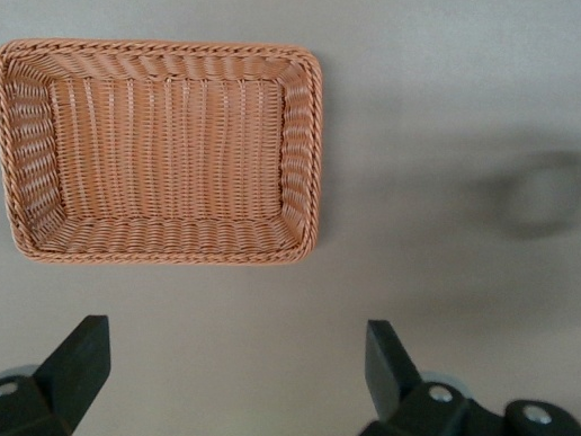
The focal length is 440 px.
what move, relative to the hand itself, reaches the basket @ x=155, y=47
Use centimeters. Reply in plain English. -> Travel 10.5 centimeters to the left, 17.2 centimeters up and 30.6 centimeters forward.
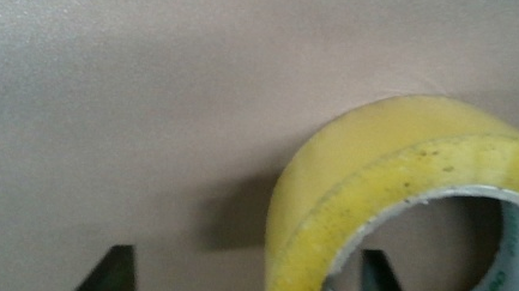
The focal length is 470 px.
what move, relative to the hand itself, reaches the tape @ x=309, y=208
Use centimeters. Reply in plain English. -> Travel 1.9 centimeters to the right, 3.9 centimeters up and 4.1 centimeters back.
